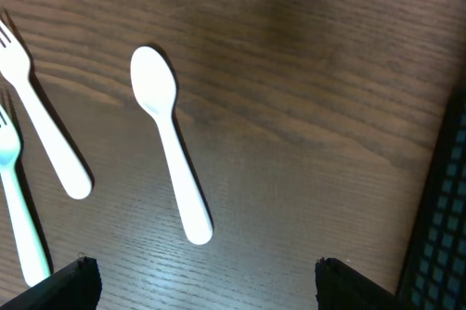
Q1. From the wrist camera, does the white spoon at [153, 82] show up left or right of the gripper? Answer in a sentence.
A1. Compared with the jaws, the white spoon at [153, 82] is off to the left.

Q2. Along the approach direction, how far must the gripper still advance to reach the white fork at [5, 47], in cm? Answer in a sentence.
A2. Ignoring sideways offset, the white fork at [5, 47] is ahead of the fingertips along the approach axis by 18.9cm.

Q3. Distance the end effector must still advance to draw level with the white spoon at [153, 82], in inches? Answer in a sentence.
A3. The white spoon at [153, 82] lies ahead of the gripper tips, along the gripper axis, by 6.7in.

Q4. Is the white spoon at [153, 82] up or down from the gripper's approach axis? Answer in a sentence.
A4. To aim directly at the white spoon at [153, 82], the end effector must shift, in its own frame, up.

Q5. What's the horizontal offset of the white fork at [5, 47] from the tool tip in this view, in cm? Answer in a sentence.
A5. Seen from the wrist camera, the white fork at [5, 47] is offset from the fingertips by 16.1cm left.

